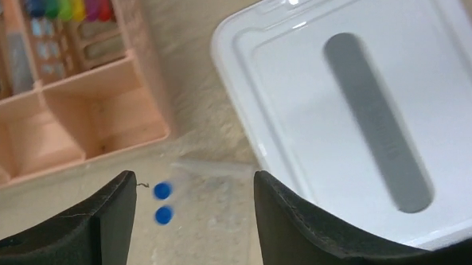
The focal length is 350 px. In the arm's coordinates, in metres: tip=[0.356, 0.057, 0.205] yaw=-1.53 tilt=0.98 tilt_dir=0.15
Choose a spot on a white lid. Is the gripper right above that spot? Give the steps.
White lid: at (333, 132)
Where the gripper would land: (227, 171)
Gap right in the picture ≈ 0.096 m
Gap up in the picture ≈ 0.035 m
Picture right, in the arm's axes = (cos(yaw), sin(yaw)) = (cos(-1.53), sin(-1.53)) = (0.041, -0.999)
Picture up, in the arm's axes = (-sin(yaw), cos(yaw)) = (0.999, 0.041)
Move = gap right × picture right + gap up × picture up = 0.096 × (0.041, -0.999) + 0.035 × (0.999, 0.041) = (0.039, -0.094) m
New position = tip + move = (0.356, 0.057) + (0.039, -0.094) = (0.395, -0.037) m
Distance to move = √(0.039² + (-0.094)²) = 0.102 m
Lined up (within 0.02 m)? 0.102 ≥ 0.02, so no
